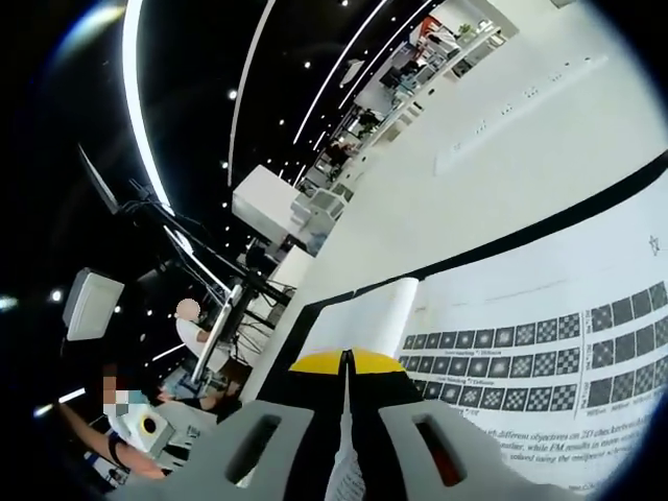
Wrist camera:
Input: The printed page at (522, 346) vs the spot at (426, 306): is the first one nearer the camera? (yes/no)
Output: Yes
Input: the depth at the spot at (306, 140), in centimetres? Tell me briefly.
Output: The distance from the camera to the spot at (306, 140) is 495.9 centimetres.
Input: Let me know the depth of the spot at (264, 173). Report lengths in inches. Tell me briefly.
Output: Looking through the camera, the spot at (264, 173) is about 178.0 inches away.
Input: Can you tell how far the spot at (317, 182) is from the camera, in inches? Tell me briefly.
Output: The spot at (317, 182) is at a depth of 196.1 inches.
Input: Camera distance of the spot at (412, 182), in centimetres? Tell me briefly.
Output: The distance from the camera to the spot at (412, 182) is 29.5 centimetres.
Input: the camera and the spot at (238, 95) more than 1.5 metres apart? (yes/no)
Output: Yes
